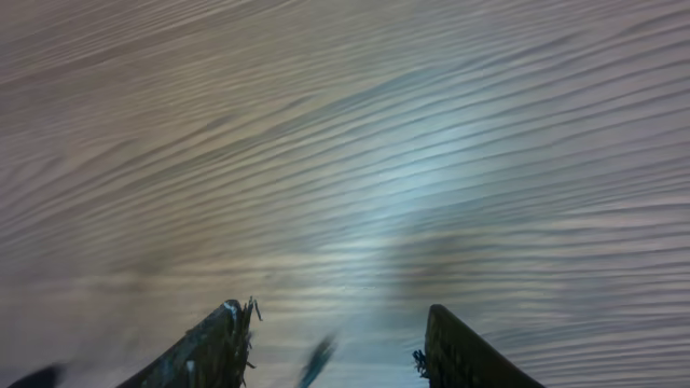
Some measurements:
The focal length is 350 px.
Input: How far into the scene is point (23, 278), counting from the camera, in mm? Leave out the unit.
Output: 336
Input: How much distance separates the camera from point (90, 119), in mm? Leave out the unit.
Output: 329
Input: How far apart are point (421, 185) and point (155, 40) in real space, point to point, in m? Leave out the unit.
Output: 0.27
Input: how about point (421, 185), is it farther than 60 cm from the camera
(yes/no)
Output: no
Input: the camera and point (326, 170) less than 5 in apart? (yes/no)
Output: no
